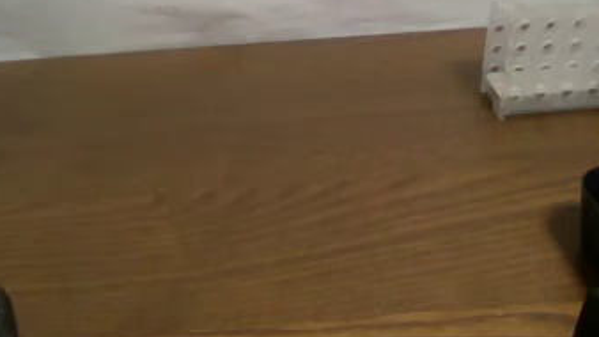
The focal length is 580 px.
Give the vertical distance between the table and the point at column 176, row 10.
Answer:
0.045 m
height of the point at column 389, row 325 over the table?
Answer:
0.000 m
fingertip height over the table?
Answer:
0.174 m
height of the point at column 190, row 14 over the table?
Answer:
0.038 m
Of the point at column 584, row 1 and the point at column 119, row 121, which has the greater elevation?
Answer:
The point at column 584, row 1
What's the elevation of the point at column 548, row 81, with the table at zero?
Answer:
0.030 m
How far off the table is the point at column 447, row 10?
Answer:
0.023 m
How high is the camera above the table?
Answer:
0.253 m
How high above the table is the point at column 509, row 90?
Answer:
0.024 m
